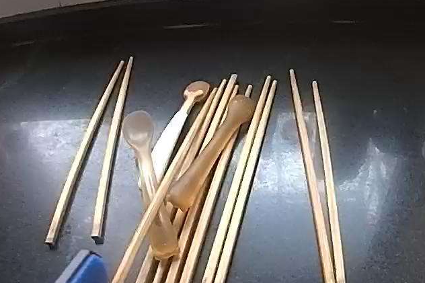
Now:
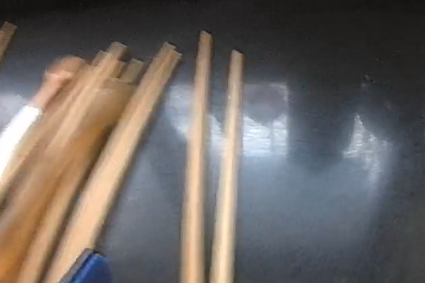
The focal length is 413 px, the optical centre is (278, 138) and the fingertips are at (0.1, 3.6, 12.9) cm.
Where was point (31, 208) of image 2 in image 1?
[204, 169]
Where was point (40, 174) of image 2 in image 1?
[205, 152]
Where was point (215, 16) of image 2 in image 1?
[286, 60]
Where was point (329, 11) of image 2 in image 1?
[364, 58]
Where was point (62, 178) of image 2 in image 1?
[220, 156]
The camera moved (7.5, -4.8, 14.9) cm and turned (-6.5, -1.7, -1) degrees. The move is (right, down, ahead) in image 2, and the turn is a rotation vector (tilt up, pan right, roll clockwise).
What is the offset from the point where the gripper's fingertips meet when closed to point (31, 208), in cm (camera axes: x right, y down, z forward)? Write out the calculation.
In image 1: (204, 169)
Lens distortion: too large to triangulate
Depth by eye ≈ 18.0 cm
Right of the camera ≈ -12.5 cm
Down from the camera ≈ 3.5 cm
Offset = (right, down, depth) − fingertips = (-12.5, 3.5, 18.0) − (0.1, 3.6, 12.9) = (-12.6, -0.1, 5.1) cm
Would closing now pinch that exact spot? no
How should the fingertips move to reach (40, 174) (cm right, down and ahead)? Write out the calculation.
In image 1: (205, 152)
Lens distortion: too large to triangulate
Depth by eye ≈ 19.3 cm
Right of the camera ≈ -12.7 cm
Down from the camera ≈ 1.9 cm
Offset = (right, down, depth) − fingertips = (-12.7, 1.9, 19.3) − (0.1, 3.6, 12.9) = (-12.8, -1.7, 6.4) cm
Would closing now pinch that exact spot? no
